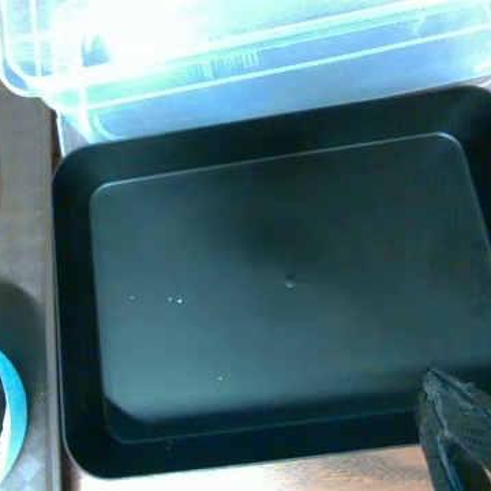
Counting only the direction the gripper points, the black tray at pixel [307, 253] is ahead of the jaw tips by 7 in.
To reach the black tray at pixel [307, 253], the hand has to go right.
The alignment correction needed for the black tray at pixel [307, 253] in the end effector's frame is 3 in to the right and 2 in down.
